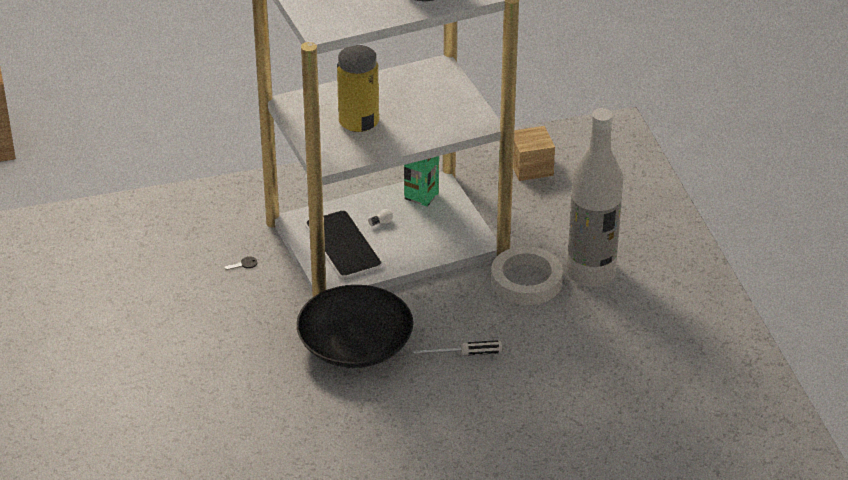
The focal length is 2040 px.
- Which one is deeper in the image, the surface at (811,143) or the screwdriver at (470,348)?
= surface at (811,143)
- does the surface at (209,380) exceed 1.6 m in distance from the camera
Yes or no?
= yes
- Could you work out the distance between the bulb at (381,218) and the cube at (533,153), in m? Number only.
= 0.28
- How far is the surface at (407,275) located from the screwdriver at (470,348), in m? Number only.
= 0.19
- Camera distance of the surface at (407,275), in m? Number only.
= 3.13
